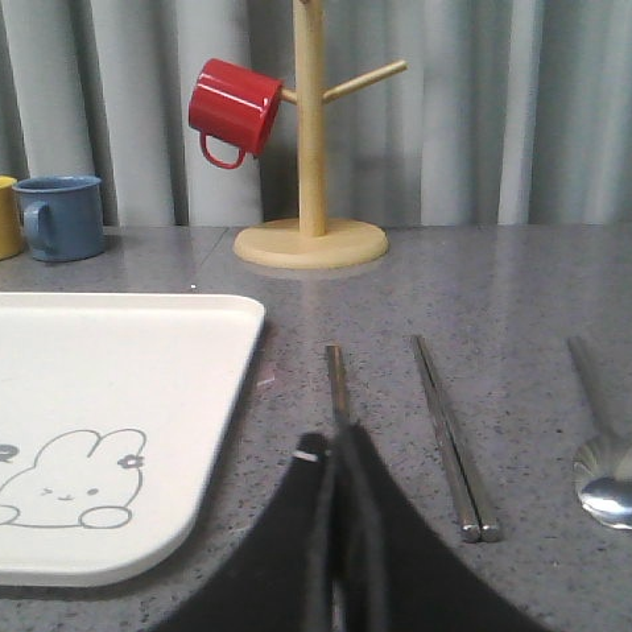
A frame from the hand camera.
Input: How deep is the fork near [335, 376] relative to the fingertips, in the gripper's pointing direction?
Output: About 9.3 in, forward only.
Input: How long is a straight line from the fingertips to the chopsticks near [447, 437]?
Output: About 7.9 in straight-line.
Input: To center the gripper on the tray near [53, 397], go left or right?
Output: My answer: left.
